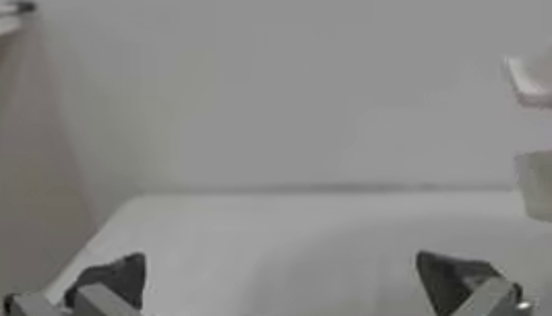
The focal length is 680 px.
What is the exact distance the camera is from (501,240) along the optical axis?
0.601 m

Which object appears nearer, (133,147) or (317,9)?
(317,9)

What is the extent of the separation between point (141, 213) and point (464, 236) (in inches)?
12.69

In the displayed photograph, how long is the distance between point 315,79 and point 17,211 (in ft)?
1.284

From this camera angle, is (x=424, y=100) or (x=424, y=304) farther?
(x=424, y=100)

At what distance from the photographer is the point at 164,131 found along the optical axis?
742 mm

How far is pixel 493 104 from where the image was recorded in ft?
2.241

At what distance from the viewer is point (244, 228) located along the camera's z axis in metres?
0.663

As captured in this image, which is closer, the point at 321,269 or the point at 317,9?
the point at 321,269

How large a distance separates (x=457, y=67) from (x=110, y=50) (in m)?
0.359

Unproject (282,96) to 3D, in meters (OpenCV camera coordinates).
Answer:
(0.005, -0.065, 0.710)

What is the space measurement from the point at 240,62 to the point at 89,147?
20.2cm

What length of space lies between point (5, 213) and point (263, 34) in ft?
1.265

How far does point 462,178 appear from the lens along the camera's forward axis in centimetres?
71.5

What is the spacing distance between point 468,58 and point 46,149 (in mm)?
469

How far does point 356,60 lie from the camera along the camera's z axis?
0.686 metres

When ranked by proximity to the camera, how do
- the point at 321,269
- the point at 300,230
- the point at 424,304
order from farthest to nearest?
the point at 300,230 → the point at 321,269 → the point at 424,304

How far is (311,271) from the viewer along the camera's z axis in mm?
575

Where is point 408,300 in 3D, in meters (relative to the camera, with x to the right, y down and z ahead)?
(0.098, 0.105, 0.522)

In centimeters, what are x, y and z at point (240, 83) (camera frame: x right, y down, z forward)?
(-3.8, -7.8, 71.1)

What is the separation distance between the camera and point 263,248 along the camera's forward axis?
618 mm

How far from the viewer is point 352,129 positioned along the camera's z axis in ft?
2.335

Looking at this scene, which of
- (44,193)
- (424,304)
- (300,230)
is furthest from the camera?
(44,193)
